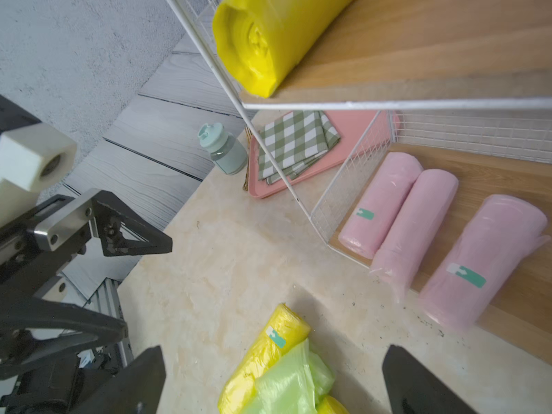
> Give the horizontal offset in the image from the fingertips to the smooth light-brown wooden board near (548, 312).
right by 23.9cm
> Is the separation between the yellow roll near (265, 32) and the tool tip below 6cm? (yes/no)
no
> From the wrist camera's point of view, how high or low is the green-checked cloth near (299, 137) relative to the gripper's aim?
up by 1.5cm
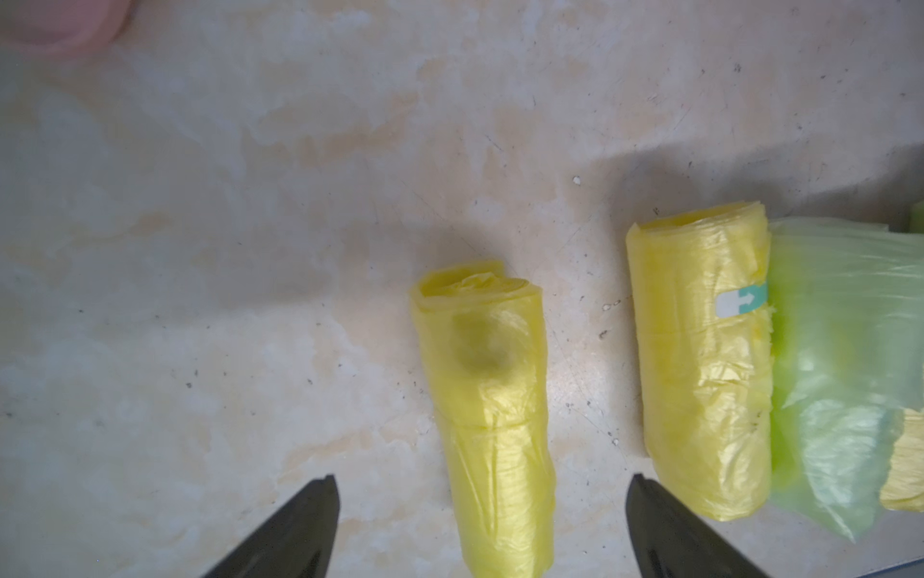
> Is the separation between the yellow roll near (476, 311) and the tool tip below 4cm? (yes/no)
no
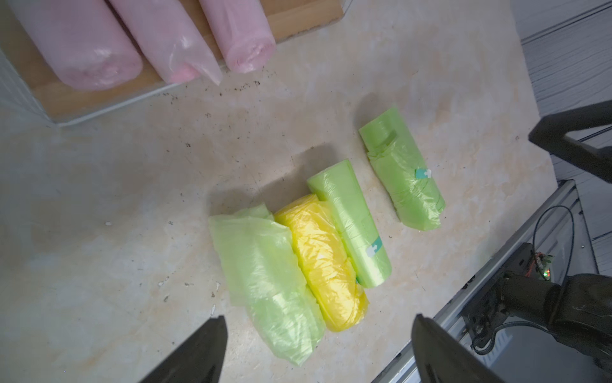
> Is the separation between the yellow roll and the tool tip below 4.8cm? (yes/no)
no
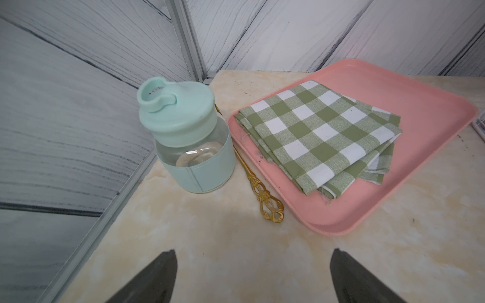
> Is the separation between the checked cloth near (312, 130) and the tool tip below 32cm? (yes/no)
yes
